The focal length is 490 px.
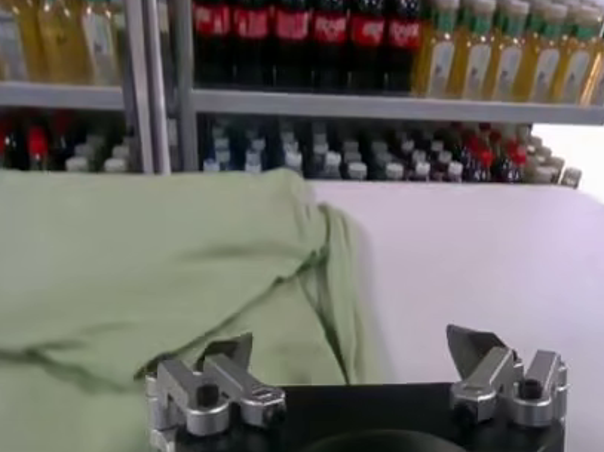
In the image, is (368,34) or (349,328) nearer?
(349,328)

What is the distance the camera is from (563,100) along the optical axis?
998 millimetres

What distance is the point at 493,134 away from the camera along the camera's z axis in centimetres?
114.3

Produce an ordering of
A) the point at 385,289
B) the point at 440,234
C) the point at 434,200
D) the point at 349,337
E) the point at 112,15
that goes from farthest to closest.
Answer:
1. the point at 112,15
2. the point at 434,200
3. the point at 440,234
4. the point at 385,289
5. the point at 349,337

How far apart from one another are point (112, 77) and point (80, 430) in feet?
2.63

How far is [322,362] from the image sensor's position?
26.5cm

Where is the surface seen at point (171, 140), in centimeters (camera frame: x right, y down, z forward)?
(-22.7, -15.1, 88.7)

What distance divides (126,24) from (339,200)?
1.720ft

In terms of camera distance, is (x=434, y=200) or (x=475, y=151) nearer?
(x=434, y=200)

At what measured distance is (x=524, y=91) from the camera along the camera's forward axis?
98.3 cm

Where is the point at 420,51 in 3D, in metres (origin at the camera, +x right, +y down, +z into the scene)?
(0.233, -0.341, 0.950)

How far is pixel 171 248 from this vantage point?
1.135 ft

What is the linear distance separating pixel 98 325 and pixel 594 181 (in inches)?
73.55

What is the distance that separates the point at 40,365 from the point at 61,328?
0.081ft

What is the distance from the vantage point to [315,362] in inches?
10.43

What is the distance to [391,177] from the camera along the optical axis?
103.0 cm

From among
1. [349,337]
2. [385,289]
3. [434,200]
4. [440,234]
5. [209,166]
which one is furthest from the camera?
[209,166]

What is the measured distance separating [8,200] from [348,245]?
257 millimetres

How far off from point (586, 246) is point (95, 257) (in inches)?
14.62

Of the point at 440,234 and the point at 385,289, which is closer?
the point at 385,289

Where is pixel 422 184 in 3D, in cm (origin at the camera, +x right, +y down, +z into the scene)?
(11.5, -3.9, 46.3)

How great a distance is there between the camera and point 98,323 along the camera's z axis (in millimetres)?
280

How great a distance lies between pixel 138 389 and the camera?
0.24m
